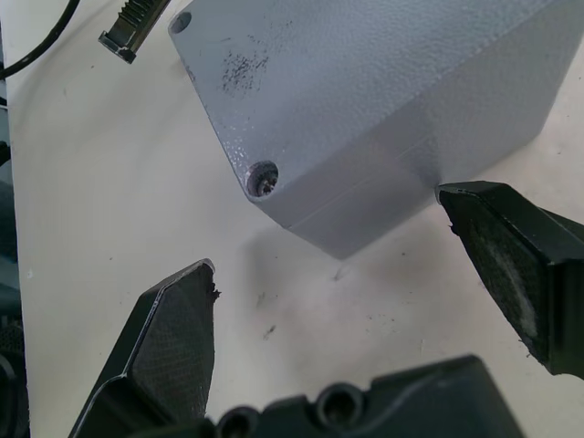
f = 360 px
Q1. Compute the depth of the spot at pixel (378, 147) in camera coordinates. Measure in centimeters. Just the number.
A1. 7.4

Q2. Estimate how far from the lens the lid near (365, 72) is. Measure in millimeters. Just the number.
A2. 72

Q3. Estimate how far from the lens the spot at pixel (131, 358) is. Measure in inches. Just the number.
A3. 2.6

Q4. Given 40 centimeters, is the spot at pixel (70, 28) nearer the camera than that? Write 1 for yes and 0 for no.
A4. 1

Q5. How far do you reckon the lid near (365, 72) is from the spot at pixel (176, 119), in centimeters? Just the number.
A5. 11.7

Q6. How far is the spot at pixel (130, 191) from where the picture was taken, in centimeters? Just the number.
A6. 15.7

